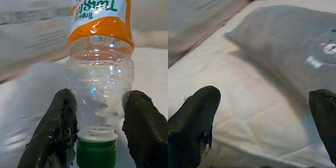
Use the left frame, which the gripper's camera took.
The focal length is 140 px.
How much larger is the depth of point [109, 29] than that of point [56, 132]?

0.9 in

Work out how far point [109, 29] is from point [82, 88].

1.5 in

How far is point [135, 158] from me, looking through this camera?

2.9 in

From this vantage point, how far off is point [82, 88]?

3.5 in

How far is point [82, 23] located from the bottle at [99, 80]?

1.5 in

Please estimate how far point [104, 52] lies from point [135, 158].

2.4 in

Estimate the real-world distance between point [56, 132] and point [132, 95].

2.0 in

does the camera sit more than 2 in from the bottle at [99, 80]

yep

